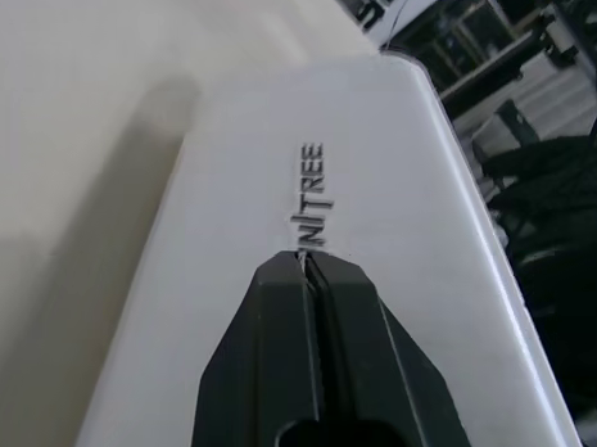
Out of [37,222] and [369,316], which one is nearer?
[369,316]

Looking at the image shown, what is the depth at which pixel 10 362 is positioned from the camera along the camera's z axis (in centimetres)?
10.3

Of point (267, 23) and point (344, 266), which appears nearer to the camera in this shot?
point (344, 266)

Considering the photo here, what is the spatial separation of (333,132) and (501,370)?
0.272 feet

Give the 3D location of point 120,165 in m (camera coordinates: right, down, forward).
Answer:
(-0.057, -0.019, 0.159)

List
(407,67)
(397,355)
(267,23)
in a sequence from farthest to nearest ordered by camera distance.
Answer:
(267,23) → (407,67) → (397,355)

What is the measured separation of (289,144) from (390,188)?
0.124ft

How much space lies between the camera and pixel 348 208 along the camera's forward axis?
12.4cm

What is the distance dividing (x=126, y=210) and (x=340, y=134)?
0.07 meters

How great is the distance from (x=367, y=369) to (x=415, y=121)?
3.93 inches

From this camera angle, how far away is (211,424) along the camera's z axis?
59 mm

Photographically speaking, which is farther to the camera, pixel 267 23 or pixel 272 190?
pixel 267 23

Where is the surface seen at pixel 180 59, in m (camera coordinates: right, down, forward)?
(-0.052, -0.072, 0.221)

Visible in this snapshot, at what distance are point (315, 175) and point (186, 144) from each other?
0.181 feet

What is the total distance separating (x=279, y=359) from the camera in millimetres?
63

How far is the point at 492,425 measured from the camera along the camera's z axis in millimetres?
87

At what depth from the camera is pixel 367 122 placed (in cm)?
15.1

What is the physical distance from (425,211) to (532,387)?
4.6cm

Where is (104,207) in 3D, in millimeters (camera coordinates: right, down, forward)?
(-57, -5, 146)

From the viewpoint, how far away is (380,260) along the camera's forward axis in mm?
112

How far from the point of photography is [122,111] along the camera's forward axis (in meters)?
0.17

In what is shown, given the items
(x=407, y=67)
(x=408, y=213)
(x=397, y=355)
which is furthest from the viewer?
(x=407, y=67)

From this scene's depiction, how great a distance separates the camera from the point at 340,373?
0.06 meters
